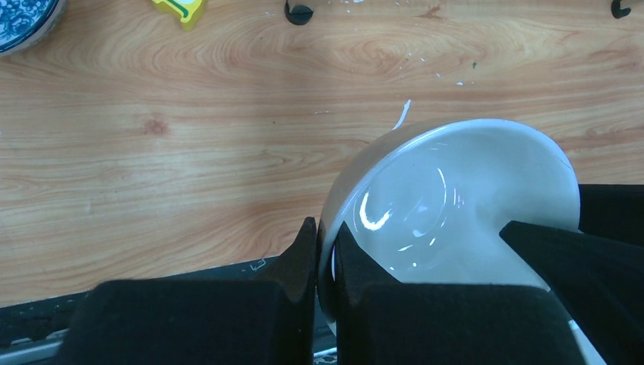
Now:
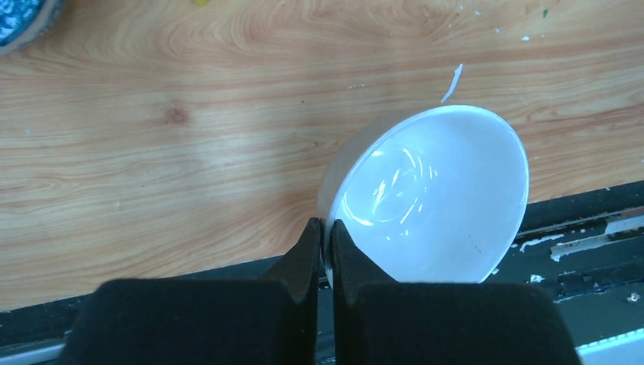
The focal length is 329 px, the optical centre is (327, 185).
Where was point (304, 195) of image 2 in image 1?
[271, 206]
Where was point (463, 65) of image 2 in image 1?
[411, 101]
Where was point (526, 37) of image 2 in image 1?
[460, 83]
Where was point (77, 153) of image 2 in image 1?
[51, 157]
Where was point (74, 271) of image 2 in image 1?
[33, 275]
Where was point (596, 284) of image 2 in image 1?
hidden
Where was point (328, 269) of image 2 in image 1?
on the gripper
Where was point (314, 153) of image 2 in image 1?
[281, 169]
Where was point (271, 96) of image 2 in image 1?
[246, 115]
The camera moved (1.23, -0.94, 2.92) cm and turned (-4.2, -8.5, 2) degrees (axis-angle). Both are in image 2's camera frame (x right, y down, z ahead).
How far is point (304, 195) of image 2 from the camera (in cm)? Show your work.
Match in image 1: (271, 206)
Lens distortion: small
Corrected for the turn = (271, 206) rotated by (4.2, 8.5, -2) degrees = (321, 183)
Disparity in x = 321 - 304 = 17 px
Pixels from centre = 321 - 327 = -6 px
Depth = (focal length * move right - pixels from centre * move ahead) / disparity = (329 * 1.23 - (-6) * 2.92) / 17 = (404.67 - (-17.52)) / 17 = 422.19 / 17 = 24.8 cm
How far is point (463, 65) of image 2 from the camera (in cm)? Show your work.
Match in image 1: (411, 101)
Lens distortion: small
Corrected for the turn = (411, 101) rotated by (4.2, 8.5, -2) degrees = (464, 66)
Disparity in x = 464 - 463 = 1 px, too small to triangulate
Estimated depth ~ 25.5 cm
